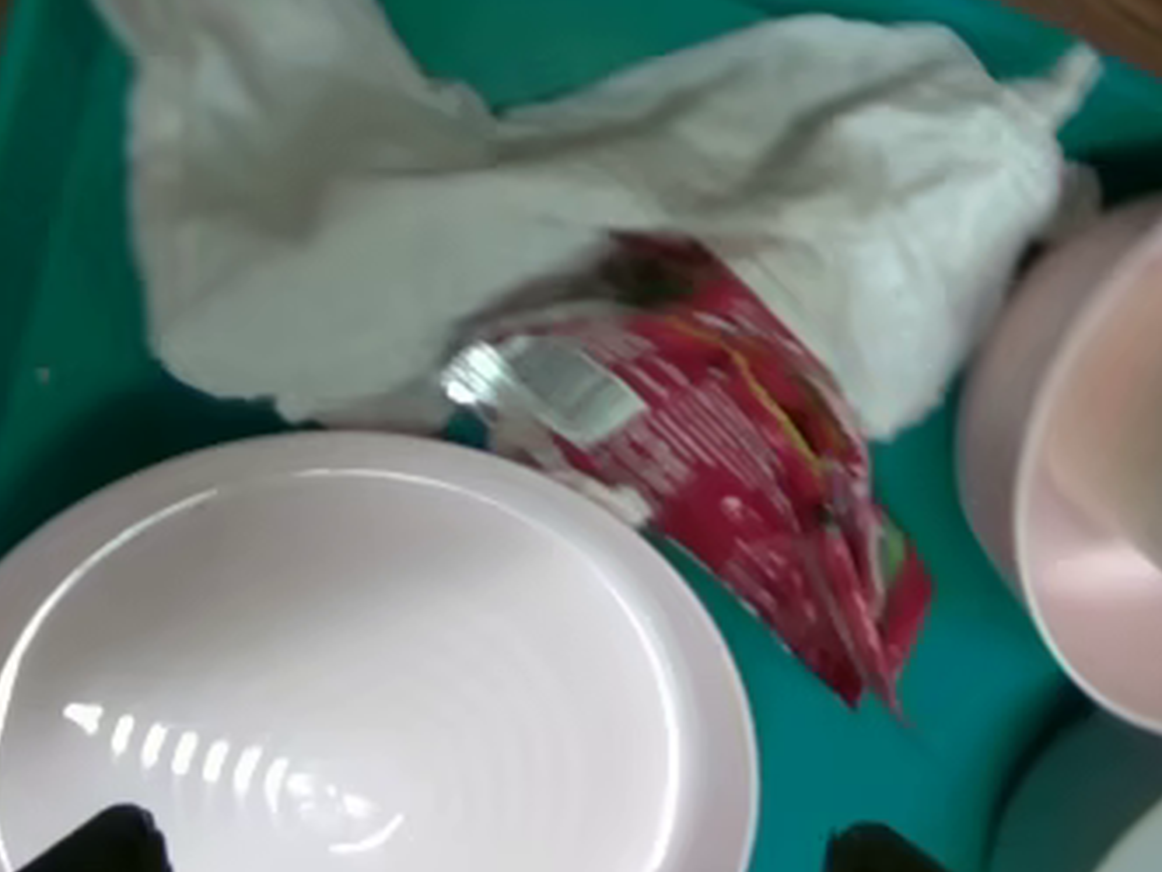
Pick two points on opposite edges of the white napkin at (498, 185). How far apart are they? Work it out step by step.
True size ≈ 17.1 cm
Endpoints: (134, 91), (988, 313)
Size in the image = √((988 - 134)² + (313 - 91)²) = 882 px
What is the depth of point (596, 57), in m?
0.223
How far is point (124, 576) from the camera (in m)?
0.232
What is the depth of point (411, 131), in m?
0.209
